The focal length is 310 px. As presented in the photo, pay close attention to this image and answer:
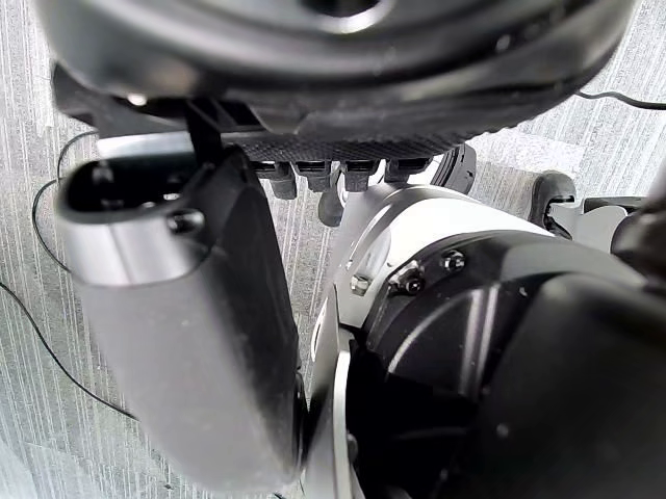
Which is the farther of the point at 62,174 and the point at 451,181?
the point at 62,174

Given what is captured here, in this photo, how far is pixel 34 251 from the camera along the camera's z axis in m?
0.742

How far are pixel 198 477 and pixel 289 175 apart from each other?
0.094 meters

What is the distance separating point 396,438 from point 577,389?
4.4 centimetres

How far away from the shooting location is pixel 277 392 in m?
0.065

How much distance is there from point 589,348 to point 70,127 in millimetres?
885

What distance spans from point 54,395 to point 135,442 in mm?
260

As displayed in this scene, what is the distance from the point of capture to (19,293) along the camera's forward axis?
784 millimetres

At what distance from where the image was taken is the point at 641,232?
0.468ft

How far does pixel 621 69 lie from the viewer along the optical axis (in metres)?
0.525

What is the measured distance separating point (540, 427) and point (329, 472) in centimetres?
4.7

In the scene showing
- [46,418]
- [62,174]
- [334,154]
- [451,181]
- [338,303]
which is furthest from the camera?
[46,418]

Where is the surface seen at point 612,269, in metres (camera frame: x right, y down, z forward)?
(0.085, 0.005, 0.097)

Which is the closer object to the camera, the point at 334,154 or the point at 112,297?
the point at 112,297

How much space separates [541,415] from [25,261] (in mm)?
1052

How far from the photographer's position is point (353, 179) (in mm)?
130

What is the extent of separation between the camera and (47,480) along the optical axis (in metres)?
1.002

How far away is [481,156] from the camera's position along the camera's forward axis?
0.593 meters

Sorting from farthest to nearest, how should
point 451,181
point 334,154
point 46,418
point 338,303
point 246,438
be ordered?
point 46,418 > point 451,181 > point 338,303 > point 334,154 > point 246,438

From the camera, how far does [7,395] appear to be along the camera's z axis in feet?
2.956

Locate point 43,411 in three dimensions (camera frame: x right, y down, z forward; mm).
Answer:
(-858, 455, 903)

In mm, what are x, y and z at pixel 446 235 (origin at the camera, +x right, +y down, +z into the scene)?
(47, -8, 136)

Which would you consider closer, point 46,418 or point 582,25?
point 582,25
